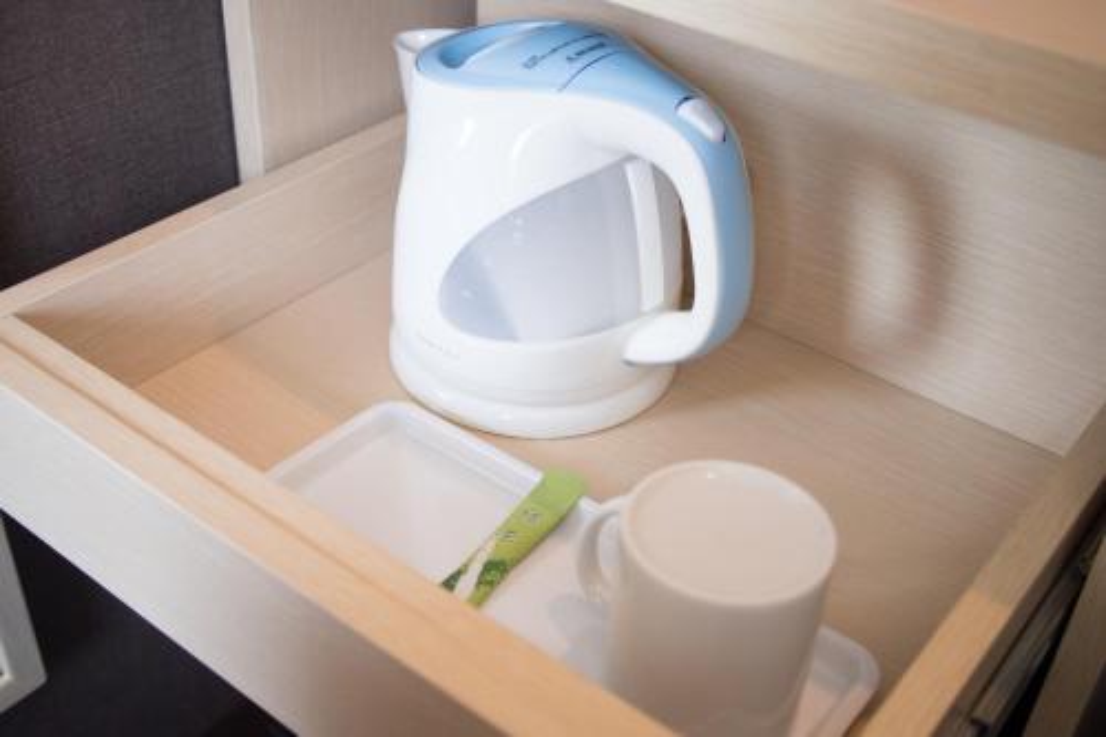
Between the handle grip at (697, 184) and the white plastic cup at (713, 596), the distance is 22.4 cm.
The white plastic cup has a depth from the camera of 74.7 cm.
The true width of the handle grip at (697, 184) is 3.2 cm.
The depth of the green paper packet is 92.0 cm.
